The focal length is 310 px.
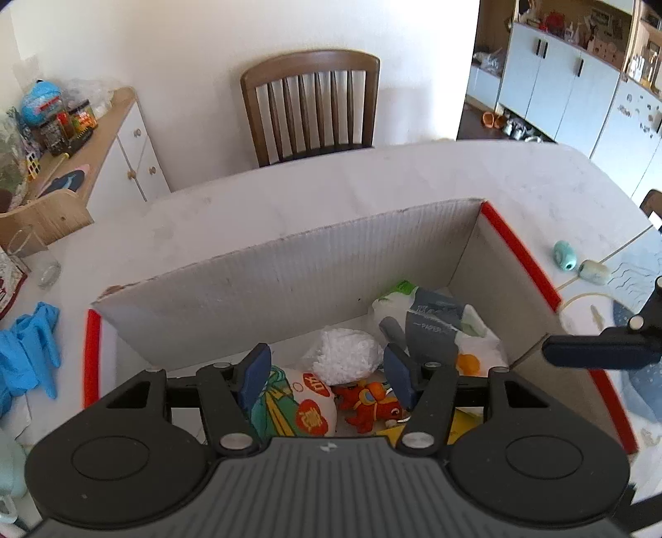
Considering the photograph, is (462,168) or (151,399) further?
(462,168)

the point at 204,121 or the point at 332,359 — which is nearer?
the point at 332,359

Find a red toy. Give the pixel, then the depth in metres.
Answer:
(372, 404), 0.207 metres

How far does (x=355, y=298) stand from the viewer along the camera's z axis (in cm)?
24.3

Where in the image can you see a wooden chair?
(310, 104)

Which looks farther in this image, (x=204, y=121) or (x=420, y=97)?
(x=420, y=97)

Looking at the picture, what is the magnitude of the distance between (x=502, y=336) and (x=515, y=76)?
267.0 centimetres

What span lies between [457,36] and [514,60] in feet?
4.822

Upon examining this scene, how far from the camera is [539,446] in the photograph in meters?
0.048

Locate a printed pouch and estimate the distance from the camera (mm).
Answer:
[298,404], 169 mm

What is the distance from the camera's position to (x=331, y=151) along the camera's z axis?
1.034m

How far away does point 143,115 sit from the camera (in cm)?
77.5

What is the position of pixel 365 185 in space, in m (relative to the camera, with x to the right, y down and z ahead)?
(0.049, -0.116, 0.385)

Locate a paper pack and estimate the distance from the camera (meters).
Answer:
(435,327), 0.200 meters

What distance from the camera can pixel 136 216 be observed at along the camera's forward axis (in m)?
0.370

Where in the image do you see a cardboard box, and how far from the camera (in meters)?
[323, 273], 0.210 meters

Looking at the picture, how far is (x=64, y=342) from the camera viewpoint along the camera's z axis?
25.2 cm

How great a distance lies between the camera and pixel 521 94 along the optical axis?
1.822 m

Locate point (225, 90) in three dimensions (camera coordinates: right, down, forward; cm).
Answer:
(-33.1, -60.2, 83.8)

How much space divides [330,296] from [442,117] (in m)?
1.335

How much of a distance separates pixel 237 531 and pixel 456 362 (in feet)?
0.592

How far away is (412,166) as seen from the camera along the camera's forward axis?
41.2cm

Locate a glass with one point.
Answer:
[37, 261]
